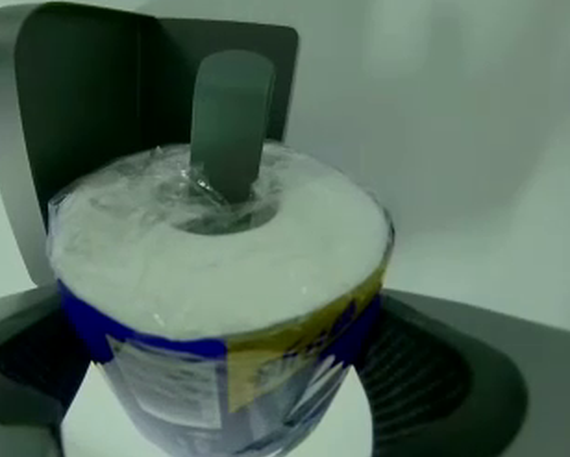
As seen in the photo, which lies farther from the camera: the surface at (165, 76) or the surface at (374, 132)?
the surface at (374, 132)
Give me the depth of the surface at (256, 0). Write numbers in words.
ten centimetres
Quick one: depth of the surface at (445, 63)? Write numbers in words.
twelve centimetres
